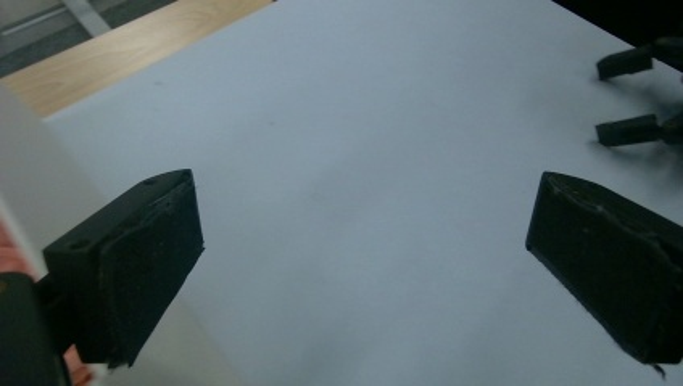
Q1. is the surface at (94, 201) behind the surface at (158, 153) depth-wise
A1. no

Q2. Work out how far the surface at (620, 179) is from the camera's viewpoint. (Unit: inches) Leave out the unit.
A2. 11.8

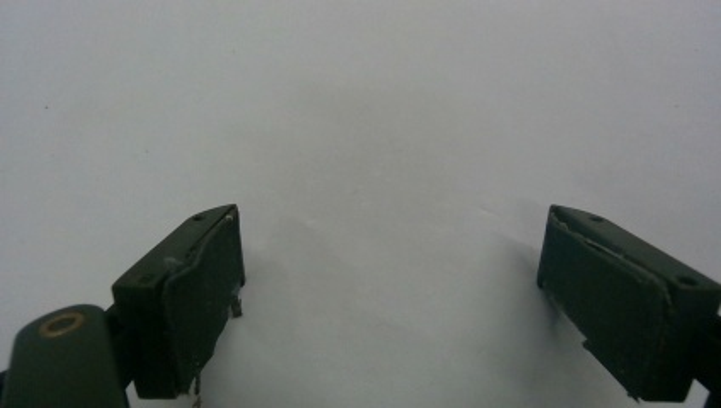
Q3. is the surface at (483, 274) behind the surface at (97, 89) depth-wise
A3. no

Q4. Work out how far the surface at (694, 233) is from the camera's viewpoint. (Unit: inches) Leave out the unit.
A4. 4.6

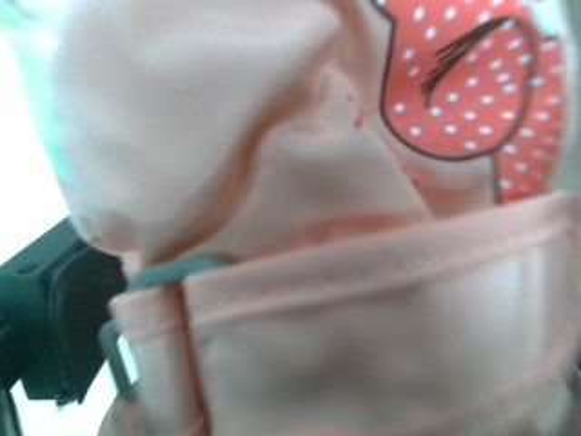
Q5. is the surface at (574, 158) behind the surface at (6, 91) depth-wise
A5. no

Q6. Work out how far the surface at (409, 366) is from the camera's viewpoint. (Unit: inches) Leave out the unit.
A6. 2.0

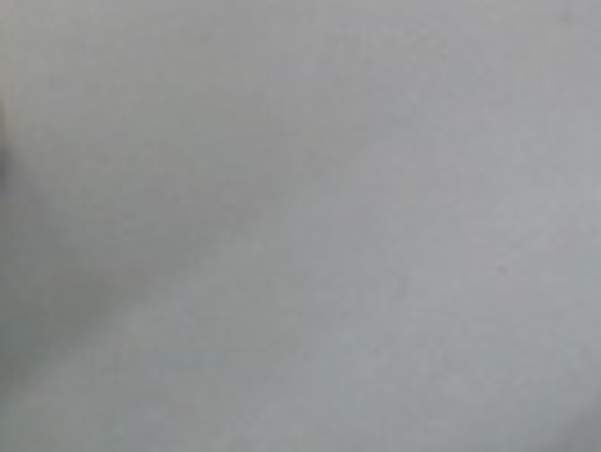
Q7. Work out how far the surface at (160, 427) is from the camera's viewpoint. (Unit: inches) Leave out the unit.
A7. 3.3

